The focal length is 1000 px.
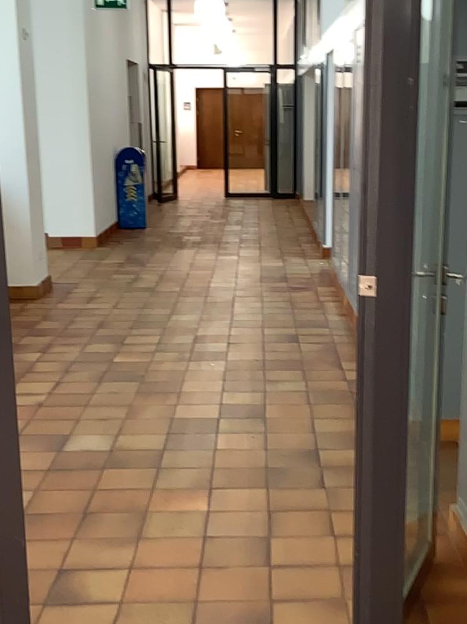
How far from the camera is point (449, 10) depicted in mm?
4447

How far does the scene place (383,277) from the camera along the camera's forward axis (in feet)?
8.28

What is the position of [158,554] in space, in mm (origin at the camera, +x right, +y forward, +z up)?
(-272, 3621, -883)

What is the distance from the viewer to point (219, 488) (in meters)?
4.24

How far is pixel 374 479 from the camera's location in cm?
261

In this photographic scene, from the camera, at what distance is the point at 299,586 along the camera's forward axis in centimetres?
335

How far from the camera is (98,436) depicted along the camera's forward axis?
16.2 feet

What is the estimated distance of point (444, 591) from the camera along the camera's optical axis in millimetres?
3087

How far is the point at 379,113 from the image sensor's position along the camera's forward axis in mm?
2445

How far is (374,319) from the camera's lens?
2554mm
